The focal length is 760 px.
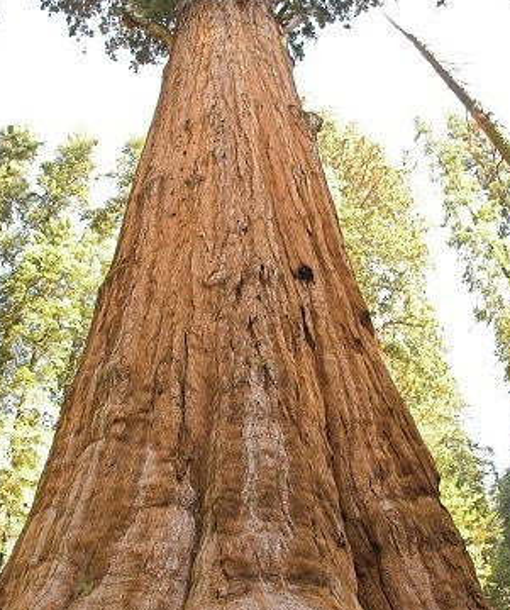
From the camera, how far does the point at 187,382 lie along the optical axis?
16.5ft

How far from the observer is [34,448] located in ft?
48.7

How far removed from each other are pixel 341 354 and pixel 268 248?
40.2 inches

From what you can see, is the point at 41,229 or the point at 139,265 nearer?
the point at 139,265

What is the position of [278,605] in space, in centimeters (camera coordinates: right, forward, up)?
(11, 361, -145)

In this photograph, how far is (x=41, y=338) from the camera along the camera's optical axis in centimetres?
1595

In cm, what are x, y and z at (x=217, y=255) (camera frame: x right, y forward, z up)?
(-29, 584, 38)

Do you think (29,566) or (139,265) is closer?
(29,566)

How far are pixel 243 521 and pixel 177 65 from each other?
5.94m

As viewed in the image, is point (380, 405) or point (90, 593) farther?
point (380, 405)

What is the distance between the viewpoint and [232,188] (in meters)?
6.36

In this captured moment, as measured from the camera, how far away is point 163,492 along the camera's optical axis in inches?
176

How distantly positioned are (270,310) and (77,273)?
1172cm

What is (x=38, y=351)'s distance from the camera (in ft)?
53.7

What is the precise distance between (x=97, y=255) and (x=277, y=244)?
39.0 ft

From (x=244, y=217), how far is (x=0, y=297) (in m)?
13.4

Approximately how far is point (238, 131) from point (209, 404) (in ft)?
10.1

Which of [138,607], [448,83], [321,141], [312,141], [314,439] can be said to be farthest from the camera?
[321,141]

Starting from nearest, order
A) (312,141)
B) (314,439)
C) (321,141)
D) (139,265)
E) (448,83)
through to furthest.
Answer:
(314,439), (139,265), (312,141), (448,83), (321,141)

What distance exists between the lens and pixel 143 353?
5289 millimetres

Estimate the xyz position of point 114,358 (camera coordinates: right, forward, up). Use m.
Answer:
(-1.00, 5.34, -0.38)

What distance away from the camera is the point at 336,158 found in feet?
66.7

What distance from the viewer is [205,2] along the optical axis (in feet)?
31.8
